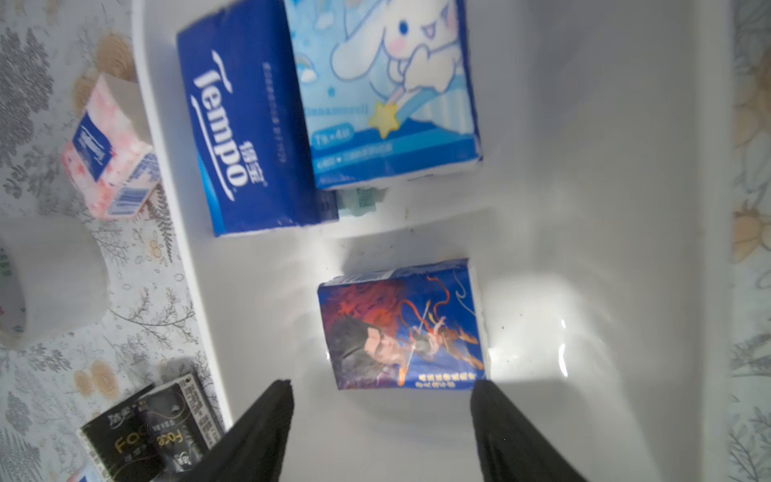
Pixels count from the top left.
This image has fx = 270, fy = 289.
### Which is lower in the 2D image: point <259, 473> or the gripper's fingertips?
point <259, 473>

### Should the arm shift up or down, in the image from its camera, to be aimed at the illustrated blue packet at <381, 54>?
up

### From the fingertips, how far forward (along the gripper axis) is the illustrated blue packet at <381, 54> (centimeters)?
around 2.5 cm

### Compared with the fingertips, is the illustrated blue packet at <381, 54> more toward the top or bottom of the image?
top

